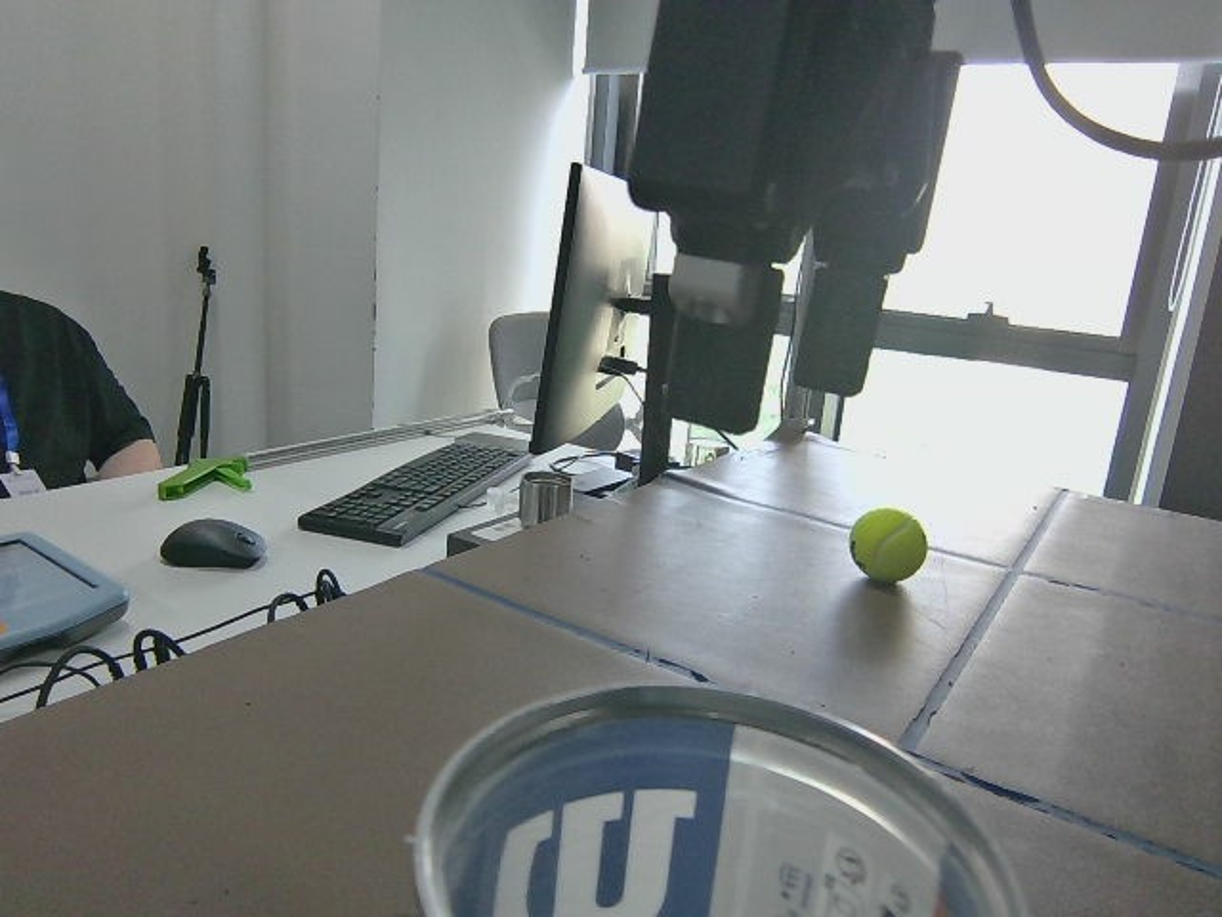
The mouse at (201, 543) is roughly 2.2 inches across.
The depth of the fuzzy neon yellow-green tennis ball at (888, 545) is 30.4 inches.
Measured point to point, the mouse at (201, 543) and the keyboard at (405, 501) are 10.8 inches apart.
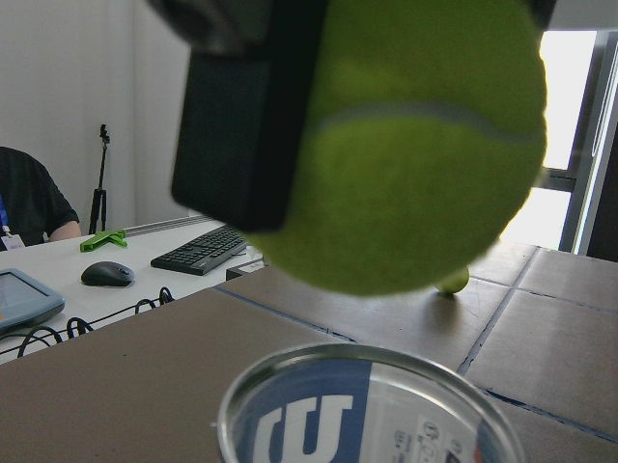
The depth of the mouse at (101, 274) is 37.7 inches.
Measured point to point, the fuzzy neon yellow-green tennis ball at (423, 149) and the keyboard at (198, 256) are 43.0 inches apart.
